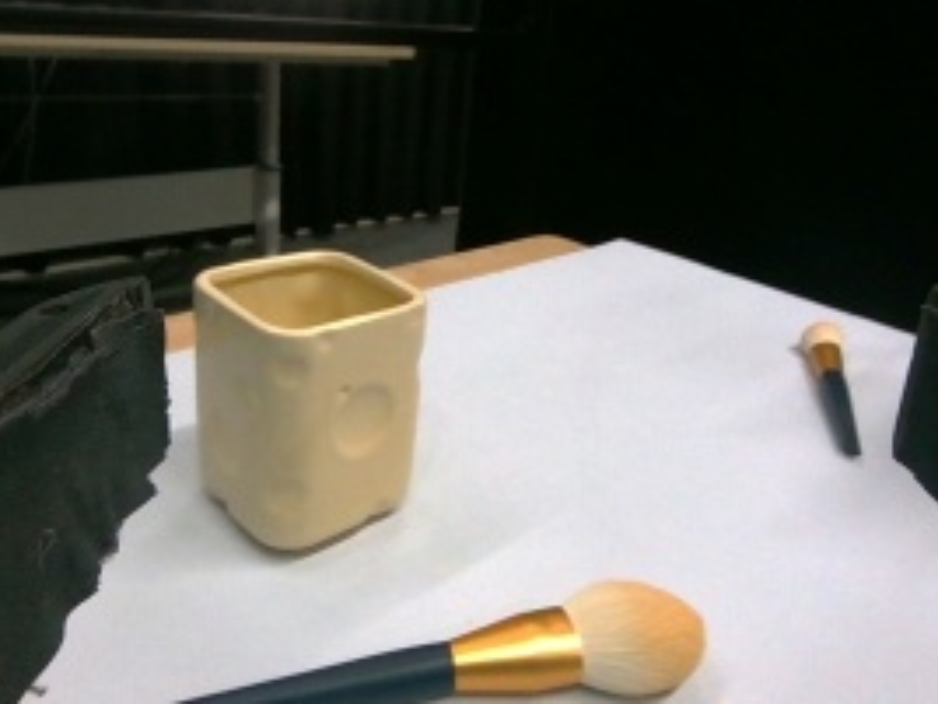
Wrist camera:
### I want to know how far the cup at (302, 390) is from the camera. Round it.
Roughly 30 centimetres.

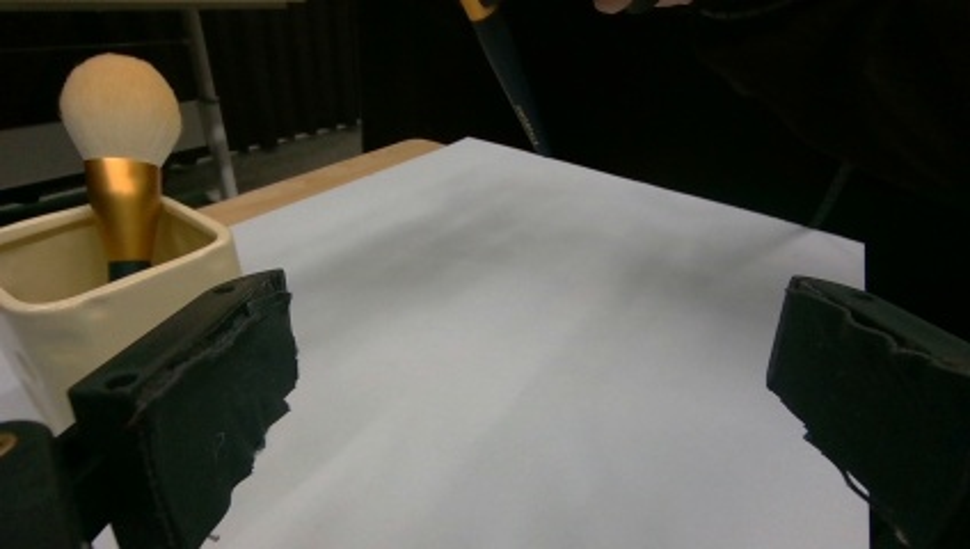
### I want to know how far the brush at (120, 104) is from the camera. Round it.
Roughly 22 centimetres.

